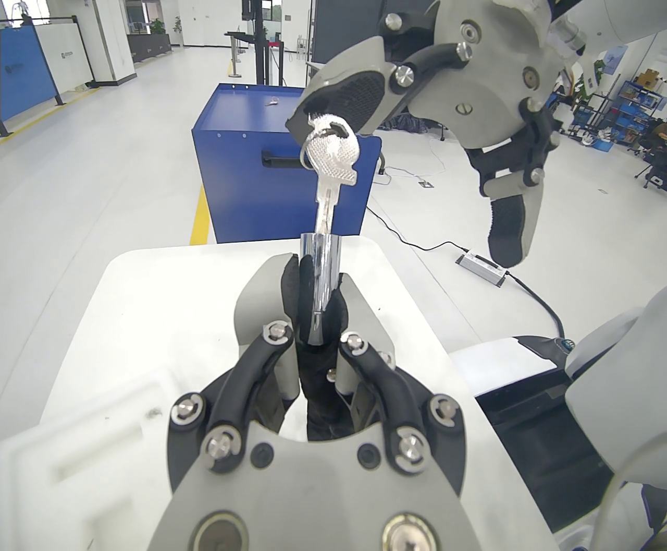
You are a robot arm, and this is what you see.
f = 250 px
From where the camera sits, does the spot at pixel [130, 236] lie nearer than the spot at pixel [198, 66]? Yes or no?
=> Yes
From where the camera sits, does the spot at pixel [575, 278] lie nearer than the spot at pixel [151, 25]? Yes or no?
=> Yes
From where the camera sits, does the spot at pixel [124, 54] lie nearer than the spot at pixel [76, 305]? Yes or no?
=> No
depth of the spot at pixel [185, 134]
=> 8.9 ft
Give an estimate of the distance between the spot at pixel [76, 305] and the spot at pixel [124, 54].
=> 19.5 ft
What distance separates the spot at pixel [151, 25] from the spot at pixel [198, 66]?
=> 4.9 ft
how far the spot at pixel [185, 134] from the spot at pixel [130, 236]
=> 6.2 ft
